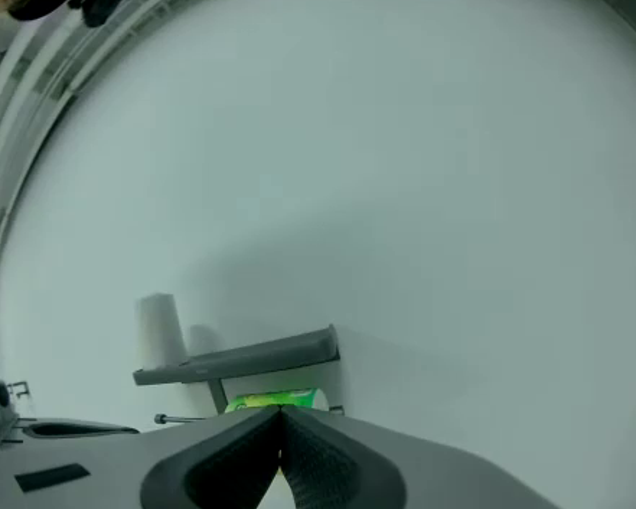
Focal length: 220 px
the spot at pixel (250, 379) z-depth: 28 cm
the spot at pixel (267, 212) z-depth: 31 cm
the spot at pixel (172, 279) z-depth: 33 cm
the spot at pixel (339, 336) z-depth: 27 cm
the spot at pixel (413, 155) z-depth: 29 cm
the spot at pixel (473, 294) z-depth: 25 cm
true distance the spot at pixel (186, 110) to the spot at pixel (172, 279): 36 cm
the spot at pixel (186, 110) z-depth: 38 cm
